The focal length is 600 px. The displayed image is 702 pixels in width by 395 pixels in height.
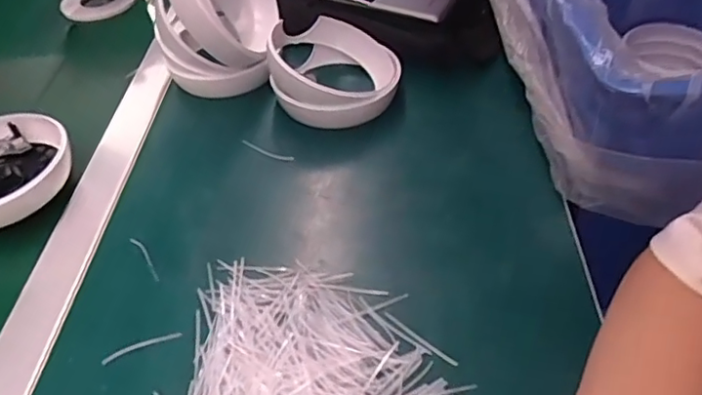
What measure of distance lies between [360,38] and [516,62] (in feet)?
0.490

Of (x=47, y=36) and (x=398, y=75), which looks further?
(x=47, y=36)

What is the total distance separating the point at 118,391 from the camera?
13.98 inches

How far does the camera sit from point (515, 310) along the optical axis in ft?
1.286

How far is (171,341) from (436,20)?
37.3 centimetres

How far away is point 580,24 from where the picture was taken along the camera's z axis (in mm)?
407

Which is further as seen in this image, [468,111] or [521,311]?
[468,111]

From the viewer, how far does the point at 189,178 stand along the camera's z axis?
1.595ft

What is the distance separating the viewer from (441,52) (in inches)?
22.26

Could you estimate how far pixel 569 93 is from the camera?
43.7 centimetres

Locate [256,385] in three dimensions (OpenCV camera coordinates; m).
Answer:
(-0.055, 0.109, 0.347)

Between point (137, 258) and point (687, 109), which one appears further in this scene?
point (137, 258)

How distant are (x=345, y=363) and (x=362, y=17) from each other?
351mm

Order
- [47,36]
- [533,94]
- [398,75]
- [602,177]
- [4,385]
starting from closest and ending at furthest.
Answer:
1. [4,385]
2. [602,177]
3. [533,94]
4. [398,75]
5. [47,36]

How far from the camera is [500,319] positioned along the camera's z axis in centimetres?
38.4

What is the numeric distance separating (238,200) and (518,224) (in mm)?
215

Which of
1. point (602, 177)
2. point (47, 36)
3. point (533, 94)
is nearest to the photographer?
point (602, 177)

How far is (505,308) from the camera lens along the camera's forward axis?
392 millimetres

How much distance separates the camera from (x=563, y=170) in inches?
17.26

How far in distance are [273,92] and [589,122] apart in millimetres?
268

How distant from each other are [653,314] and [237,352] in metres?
0.232

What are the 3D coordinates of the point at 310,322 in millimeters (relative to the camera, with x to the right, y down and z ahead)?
(-26, 79, 379)

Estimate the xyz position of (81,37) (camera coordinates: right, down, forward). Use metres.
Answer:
(-0.331, -0.197, 0.712)
